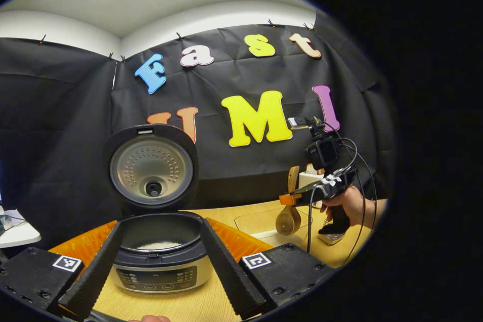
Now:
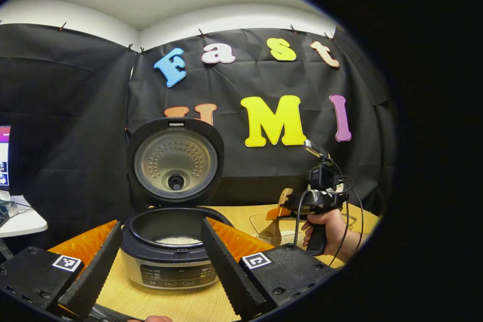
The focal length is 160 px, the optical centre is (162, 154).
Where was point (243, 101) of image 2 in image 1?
[223, 102]
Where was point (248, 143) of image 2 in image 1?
[232, 143]
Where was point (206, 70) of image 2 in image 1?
[185, 73]
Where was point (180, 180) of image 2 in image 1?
[157, 186]
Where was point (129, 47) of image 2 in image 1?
[110, 56]
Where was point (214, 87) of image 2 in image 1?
[194, 90]
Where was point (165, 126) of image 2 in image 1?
[134, 134]
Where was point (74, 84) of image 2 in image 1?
[57, 98]
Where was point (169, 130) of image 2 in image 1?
[139, 138]
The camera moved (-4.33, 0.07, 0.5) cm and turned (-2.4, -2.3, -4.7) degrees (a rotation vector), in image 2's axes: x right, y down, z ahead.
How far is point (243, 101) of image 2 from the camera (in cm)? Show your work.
Match in image 1: (223, 102)
Lens distortion: too large to triangulate
Estimated depth ≈ 68.7 cm
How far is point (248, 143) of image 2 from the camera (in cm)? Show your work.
Match in image 1: (232, 143)
Lens distortion: too large to triangulate
Estimated depth ≈ 68.4 cm
